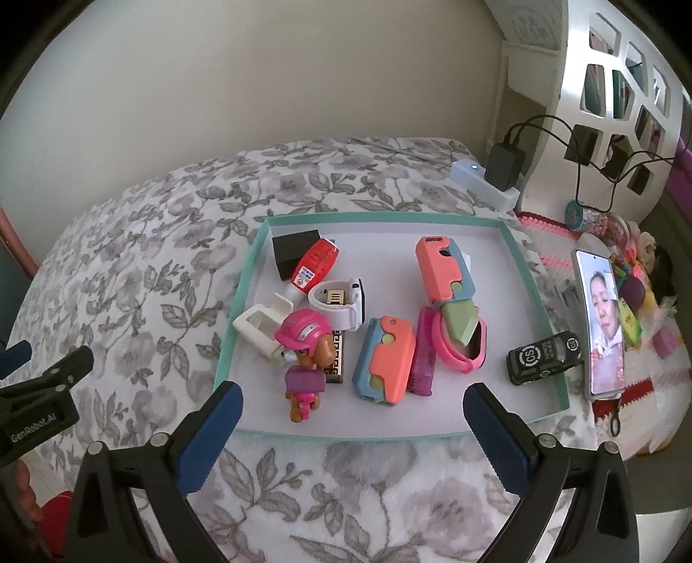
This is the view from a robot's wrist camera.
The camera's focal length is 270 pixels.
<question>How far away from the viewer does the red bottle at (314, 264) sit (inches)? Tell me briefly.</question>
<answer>About 9.5 inches from the camera.</answer>
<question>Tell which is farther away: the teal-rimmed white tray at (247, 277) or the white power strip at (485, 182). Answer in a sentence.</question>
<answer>The more distant is the white power strip.</answer>
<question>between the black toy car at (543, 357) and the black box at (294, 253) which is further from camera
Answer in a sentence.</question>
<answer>The black box lies farther out.</answer>
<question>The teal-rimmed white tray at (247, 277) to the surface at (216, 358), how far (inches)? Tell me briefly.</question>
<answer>Best guess: 3.4 inches.</answer>
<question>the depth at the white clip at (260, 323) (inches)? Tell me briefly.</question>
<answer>Roughly 8.9 inches from the viewpoint.</answer>
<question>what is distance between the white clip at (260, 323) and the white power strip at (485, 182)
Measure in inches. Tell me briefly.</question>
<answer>About 14.3 inches.</answer>
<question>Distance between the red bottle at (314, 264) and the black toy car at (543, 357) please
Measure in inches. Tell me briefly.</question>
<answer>Around 8.6 inches, point to point.</answer>
